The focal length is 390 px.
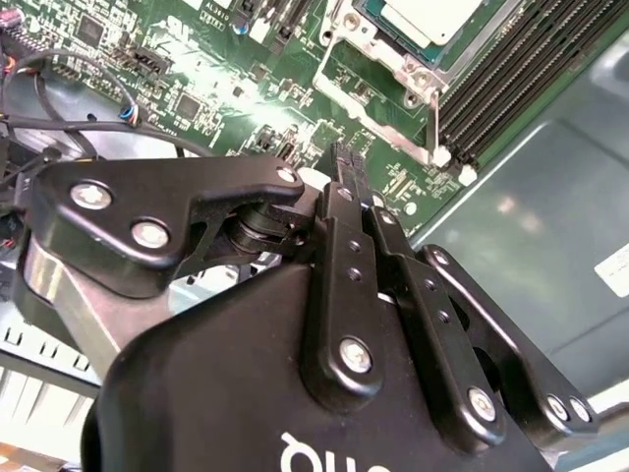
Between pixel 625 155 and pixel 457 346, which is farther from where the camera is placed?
pixel 625 155

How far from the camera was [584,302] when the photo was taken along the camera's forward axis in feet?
0.48

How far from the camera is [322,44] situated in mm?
200

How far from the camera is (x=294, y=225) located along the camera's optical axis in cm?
12.1

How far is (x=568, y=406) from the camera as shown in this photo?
9.1cm

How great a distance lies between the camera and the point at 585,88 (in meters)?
0.20

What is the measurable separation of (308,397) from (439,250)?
0.08m

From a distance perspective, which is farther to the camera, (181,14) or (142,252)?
(181,14)

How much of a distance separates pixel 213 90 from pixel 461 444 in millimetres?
206

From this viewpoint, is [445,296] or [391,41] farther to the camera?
[391,41]

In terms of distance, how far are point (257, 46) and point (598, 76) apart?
0.18 metres

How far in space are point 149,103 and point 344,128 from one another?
112 mm

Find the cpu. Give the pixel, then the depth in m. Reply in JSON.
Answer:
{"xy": [432, 15], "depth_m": 0.184}

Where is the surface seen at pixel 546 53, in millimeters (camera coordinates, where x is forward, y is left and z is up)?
(197, -120, 93)

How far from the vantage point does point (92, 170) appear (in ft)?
0.25

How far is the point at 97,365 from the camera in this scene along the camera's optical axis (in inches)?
2.75

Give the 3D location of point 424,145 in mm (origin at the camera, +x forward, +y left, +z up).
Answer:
(230, -66, 53)

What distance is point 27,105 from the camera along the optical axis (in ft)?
0.73
